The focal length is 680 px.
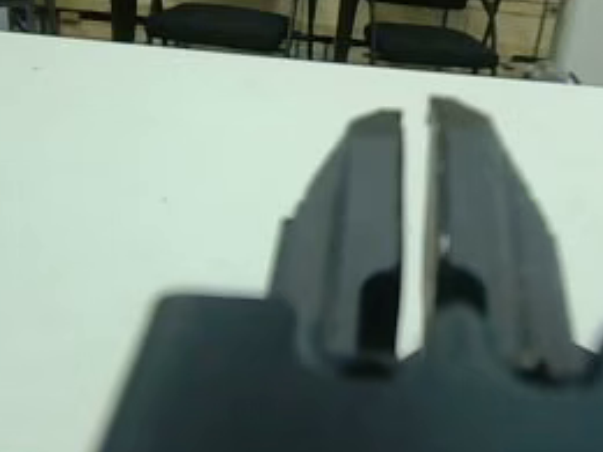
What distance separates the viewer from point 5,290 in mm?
283

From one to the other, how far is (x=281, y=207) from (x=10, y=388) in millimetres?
166

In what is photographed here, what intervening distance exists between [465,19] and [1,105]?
8.491ft

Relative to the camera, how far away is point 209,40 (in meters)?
2.407

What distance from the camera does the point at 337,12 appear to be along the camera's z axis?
278.2cm

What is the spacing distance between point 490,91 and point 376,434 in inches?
24.11

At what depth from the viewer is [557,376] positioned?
0.060m

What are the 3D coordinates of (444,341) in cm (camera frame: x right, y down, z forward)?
(1.4, 1.1, 6.5)

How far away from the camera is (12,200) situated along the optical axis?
0.351 m

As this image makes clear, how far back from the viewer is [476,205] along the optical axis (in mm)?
84

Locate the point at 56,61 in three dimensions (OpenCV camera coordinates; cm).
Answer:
(-19.0, -13.0, 56.5)

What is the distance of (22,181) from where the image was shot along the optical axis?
0.371m

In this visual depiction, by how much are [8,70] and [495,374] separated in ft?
1.771

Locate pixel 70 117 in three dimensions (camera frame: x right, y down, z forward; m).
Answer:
(-0.145, -0.070, 0.460)

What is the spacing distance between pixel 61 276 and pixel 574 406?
267mm

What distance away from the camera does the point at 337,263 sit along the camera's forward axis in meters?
0.078

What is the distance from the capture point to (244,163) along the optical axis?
0.416 metres
